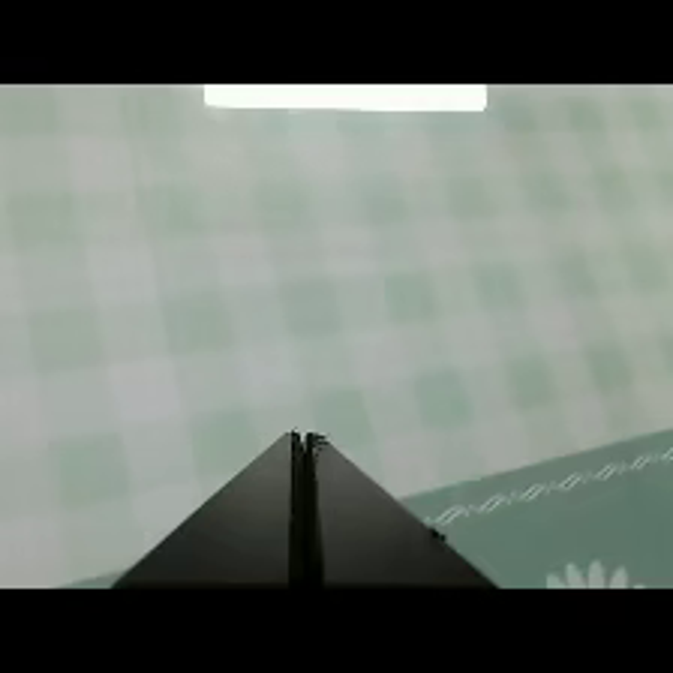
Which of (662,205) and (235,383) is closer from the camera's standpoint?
(235,383)

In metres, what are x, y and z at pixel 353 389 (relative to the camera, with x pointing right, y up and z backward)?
(0.025, -0.026, -0.461)

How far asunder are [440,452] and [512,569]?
8.7 cm

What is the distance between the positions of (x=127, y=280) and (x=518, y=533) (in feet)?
0.97

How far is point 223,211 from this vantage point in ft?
1.52

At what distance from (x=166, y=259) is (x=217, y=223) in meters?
0.04

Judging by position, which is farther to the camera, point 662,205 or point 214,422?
point 662,205

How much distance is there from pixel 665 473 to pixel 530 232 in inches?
8.07

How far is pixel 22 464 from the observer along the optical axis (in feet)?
1.25

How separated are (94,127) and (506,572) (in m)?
0.38

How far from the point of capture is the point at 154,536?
39.2 centimetres

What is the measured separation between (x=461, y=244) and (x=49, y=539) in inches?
13.25

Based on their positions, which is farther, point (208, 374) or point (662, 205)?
point (662, 205)

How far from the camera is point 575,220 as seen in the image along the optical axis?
1.866 ft

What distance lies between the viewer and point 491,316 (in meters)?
0.52

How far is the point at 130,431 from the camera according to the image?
1.327 ft

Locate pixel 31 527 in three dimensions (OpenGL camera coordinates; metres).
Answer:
(-0.145, -0.092, -0.372)

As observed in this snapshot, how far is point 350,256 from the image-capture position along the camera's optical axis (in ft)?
1.60

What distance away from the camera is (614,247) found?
0.57 meters

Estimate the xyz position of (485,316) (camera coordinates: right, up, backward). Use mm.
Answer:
(122, 22, -515)

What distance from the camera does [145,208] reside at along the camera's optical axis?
44.5 cm
